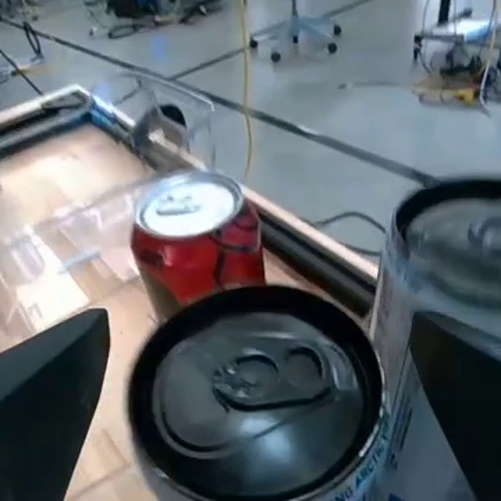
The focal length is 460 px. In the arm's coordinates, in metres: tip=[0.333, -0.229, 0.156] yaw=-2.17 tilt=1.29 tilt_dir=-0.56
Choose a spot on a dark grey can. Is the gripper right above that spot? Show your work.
Dark grey can: pixel (252, 383)
Spot straight below the gripper: (261, 330)
Gap right in the picture ≈ -0.004 m
Gap up in the picture ≈ -0.016 m
Picture right, in the arm's axes = (cos(yaw), sin(yaw)) = (cos(-2.17), sin(-2.17)) = (-0.564, -0.826)
Picture up, in the arm's axes = (-sin(yaw), cos(yaw)) = (0.826, -0.564)
Move = gap right × picture right + gap up × picture up = -0.004 × (-0.564, -0.826) + (-0.016) × (0.826, -0.564) = (-0.011, 0.012) m
New position = tip + move = (0.333, -0.229) + (-0.011, 0.012) = (0.322, -0.217) m
Distance to move = √((-0.011)² + 0.012²) = 0.016 m
Lined up (within 0.02 m)? 0.016 < 0.02, so yes
